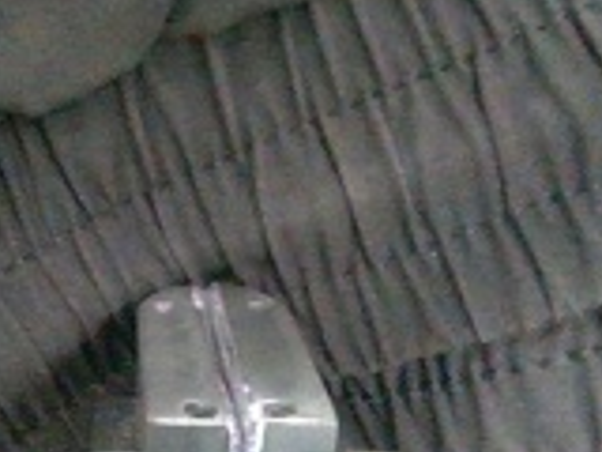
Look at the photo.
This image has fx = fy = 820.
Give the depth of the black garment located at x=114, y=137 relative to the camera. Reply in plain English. The camera is separated from the black garment located at x=114, y=137 by 0.101 meters.
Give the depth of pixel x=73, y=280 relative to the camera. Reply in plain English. The camera is separated from pixel x=73, y=280 by 0.098 meters.
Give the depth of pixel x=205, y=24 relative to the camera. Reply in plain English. The camera is separated from pixel x=205, y=24 by 0.100 meters.
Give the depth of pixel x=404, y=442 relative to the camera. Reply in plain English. The camera is separated from pixel x=404, y=442 by 0.104 meters.
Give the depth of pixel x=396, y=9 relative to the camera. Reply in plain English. The camera is separated from pixel x=396, y=9 by 0.107 meters.
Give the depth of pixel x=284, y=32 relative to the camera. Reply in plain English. The camera is separated from pixel x=284, y=32 by 0.104 meters.
